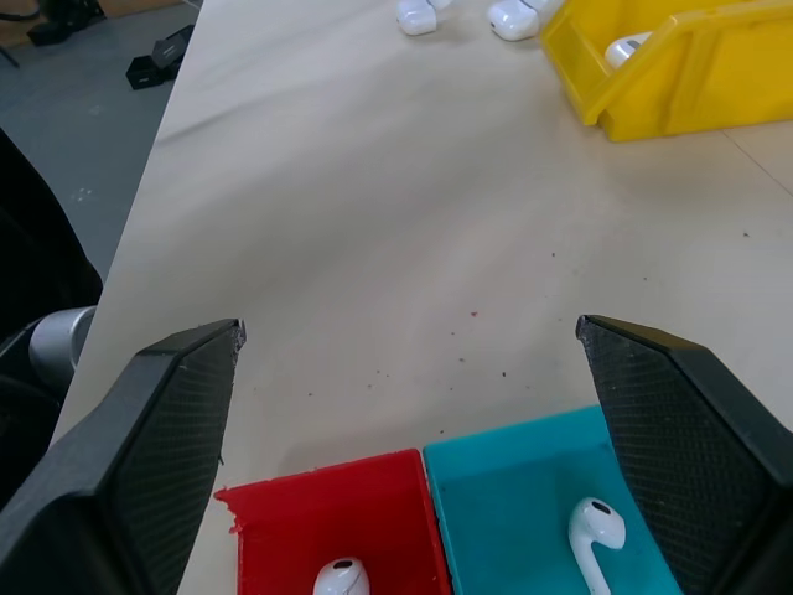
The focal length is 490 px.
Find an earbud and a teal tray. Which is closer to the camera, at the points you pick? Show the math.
Earbud: pixel (342, 569), depth ~ 15.3 cm
Teal tray: pixel (508, 486), depth ~ 17.7 cm
Depths: 15.3 < 17.7
Answer: earbud
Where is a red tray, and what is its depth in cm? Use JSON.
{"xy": [364, 508], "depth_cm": 17.6}
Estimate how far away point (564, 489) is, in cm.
17.4
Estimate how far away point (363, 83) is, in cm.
41.6
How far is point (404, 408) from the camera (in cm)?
21.7
